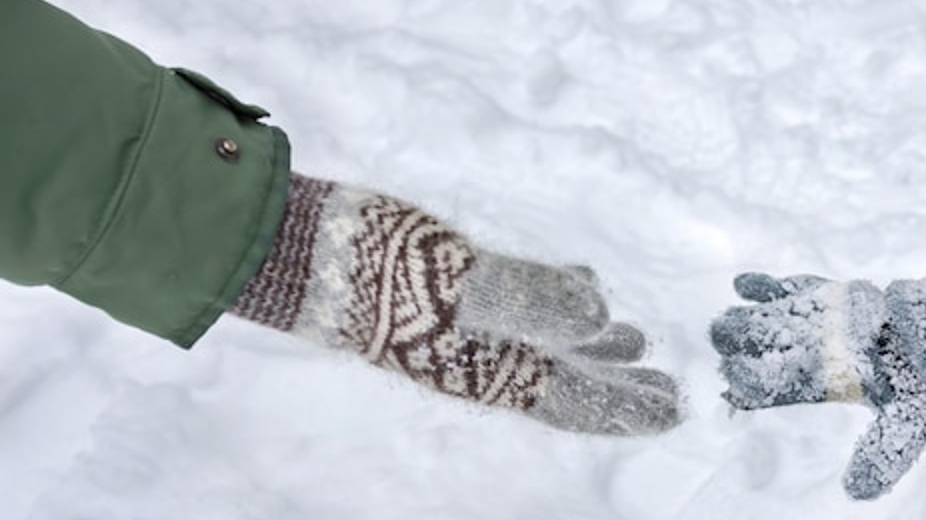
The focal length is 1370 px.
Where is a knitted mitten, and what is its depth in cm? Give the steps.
Location: (455, 315)
Edge pixels: (275, 243), (679, 411)
Apparent size = sqrt((679 - 275)^2 + (411 - 243)^2) = 438 px
Actual size: about 23.9 cm
Depth = focal length * actual size / apparent size = 1370 * 23.9 / 438 = 74.8 cm
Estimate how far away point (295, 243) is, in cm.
71.5
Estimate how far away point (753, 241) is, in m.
1.048
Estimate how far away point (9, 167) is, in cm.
64.0
